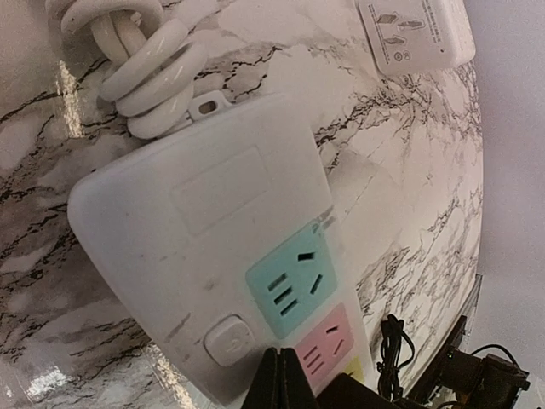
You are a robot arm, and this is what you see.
quick check: the point at column 363, row 74 or the point at column 398, row 85 closer to cam? Use a full sentence.
=> Looking at the point at column 363, row 74 and the point at column 398, row 85, what sits nearer the lens is the point at column 363, row 74.
quick check: the point at column 518, row 250 or the point at column 326, row 352 closer to cam? Use a full sentence.
=> Looking at the point at column 518, row 250 and the point at column 326, row 352, what sits nearer the lens is the point at column 326, row 352.
quick check: the point at column 501, row 65 or the point at column 228, row 257 closer to cam? Use a full sentence.
=> Looking at the point at column 501, row 65 and the point at column 228, row 257, what sits nearer the lens is the point at column 228, row 257.
Any idea how far the point at column 228, row 257 is from the point at column 480, row 282 (centimetres)? Use a full sentence.
=> The direct distance between the point at column 228, row 257 and the point at column 480, row 282 works out to 61 cm.
